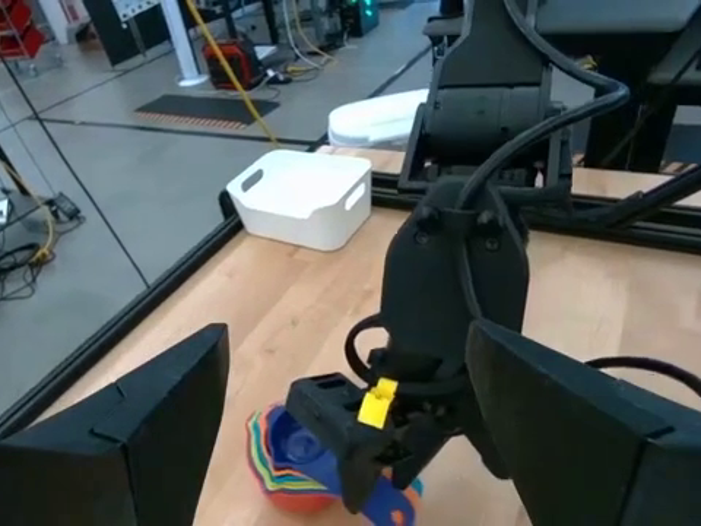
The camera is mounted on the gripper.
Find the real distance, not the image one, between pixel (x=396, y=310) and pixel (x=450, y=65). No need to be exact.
Straight line: 15cm.
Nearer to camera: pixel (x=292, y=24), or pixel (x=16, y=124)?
Pixel (x=16, y=124) is nearer.
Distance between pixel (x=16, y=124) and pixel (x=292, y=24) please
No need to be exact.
266cm
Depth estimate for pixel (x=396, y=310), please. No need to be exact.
About 21cm from the camera.
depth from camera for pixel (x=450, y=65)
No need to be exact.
Maybe 27cm.
